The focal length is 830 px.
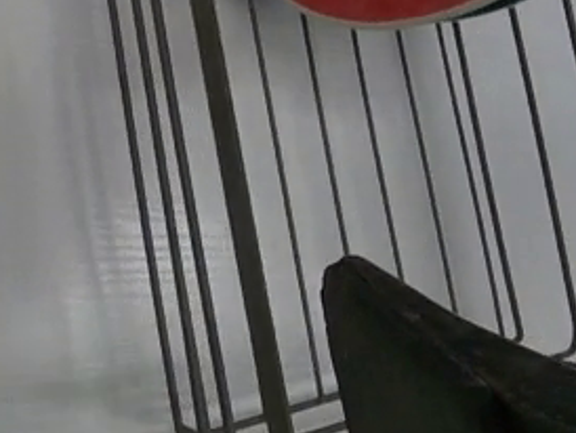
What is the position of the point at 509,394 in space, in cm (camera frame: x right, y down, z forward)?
(2.2, 1.8, 8.8)

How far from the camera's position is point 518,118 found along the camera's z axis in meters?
0.502

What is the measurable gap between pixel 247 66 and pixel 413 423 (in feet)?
0.959

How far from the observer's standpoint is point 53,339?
0.306 m

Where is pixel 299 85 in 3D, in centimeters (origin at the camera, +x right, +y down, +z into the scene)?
(0.5, -6.4, 40.2)

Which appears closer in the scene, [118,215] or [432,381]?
[432,381]

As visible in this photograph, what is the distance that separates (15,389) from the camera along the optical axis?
0.295 meters

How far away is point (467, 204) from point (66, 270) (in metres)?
0.238

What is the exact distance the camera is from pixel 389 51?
17.51 inches

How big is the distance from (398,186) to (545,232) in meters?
0.116

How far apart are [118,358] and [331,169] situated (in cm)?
14.3

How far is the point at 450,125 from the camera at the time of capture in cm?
46.6

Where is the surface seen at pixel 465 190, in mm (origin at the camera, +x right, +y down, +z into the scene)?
(93, -15, 465)

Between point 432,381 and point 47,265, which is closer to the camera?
point 432,381

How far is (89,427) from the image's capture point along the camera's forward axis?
312 mm

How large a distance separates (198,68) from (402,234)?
0.138m

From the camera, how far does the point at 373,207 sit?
1.379ft

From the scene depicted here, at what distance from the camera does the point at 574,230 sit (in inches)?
20.44

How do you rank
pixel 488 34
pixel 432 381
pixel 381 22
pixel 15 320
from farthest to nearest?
pixel 488 34 > pixel 381 22 > pixel 15 320 > pixel 432 381

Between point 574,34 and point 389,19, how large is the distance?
264mm

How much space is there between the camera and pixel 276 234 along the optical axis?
37.9 centimetres

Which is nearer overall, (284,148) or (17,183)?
(17,183)

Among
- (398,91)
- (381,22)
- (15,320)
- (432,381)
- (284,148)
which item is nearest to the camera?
(432,381)
